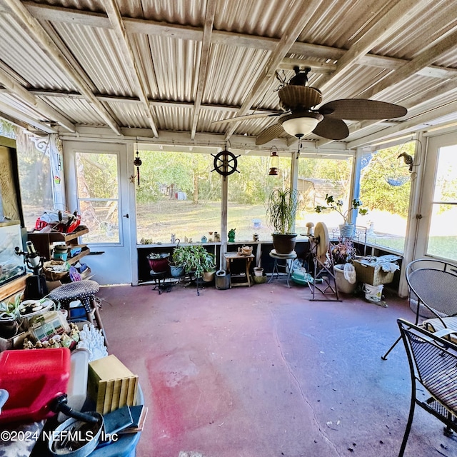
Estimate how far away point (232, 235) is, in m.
4.461
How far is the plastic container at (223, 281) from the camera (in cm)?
398.6
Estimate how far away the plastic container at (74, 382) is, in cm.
112.1
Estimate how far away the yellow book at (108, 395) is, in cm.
109.1
